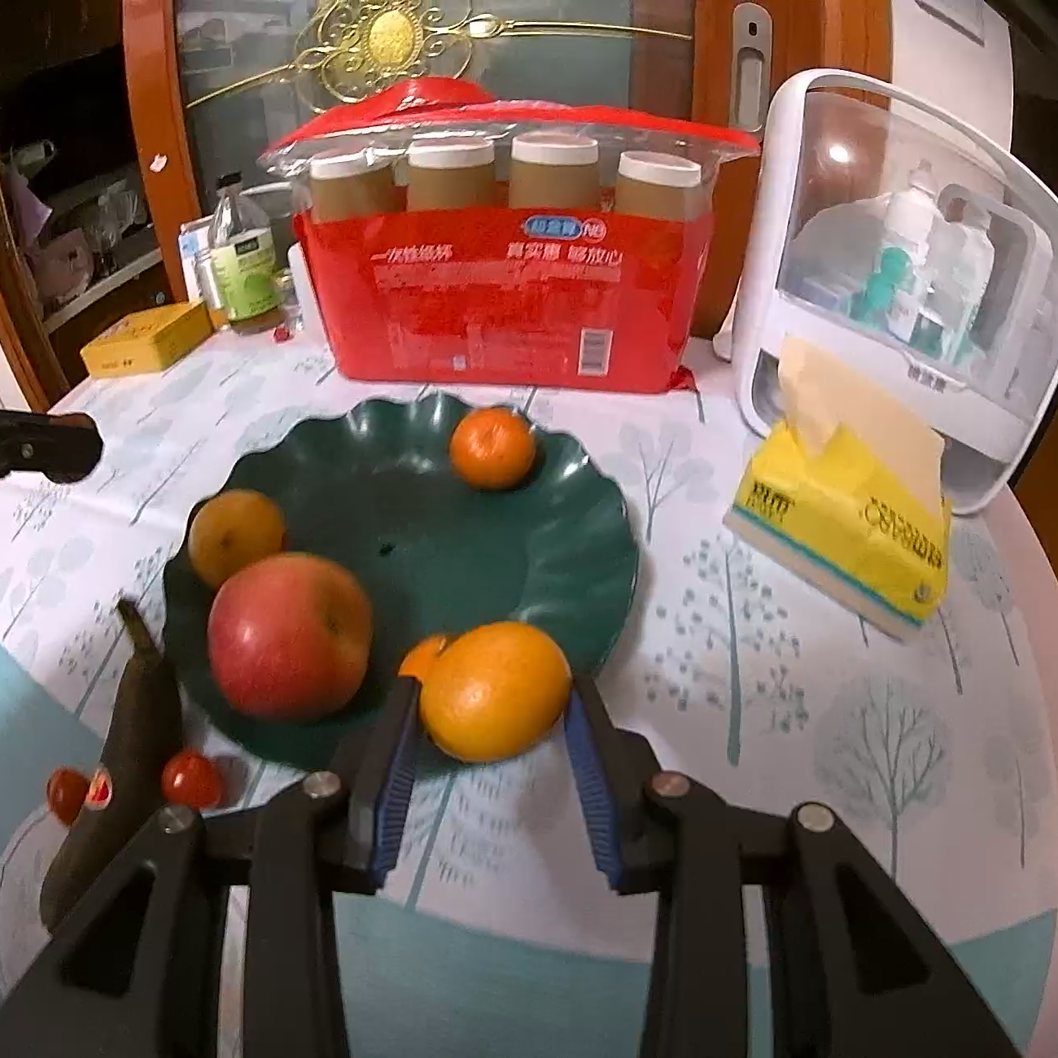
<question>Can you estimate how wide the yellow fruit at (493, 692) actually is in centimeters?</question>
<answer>3.5 centimetres</answer>
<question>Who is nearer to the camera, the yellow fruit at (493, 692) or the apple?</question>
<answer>The yellow fruit</answer>
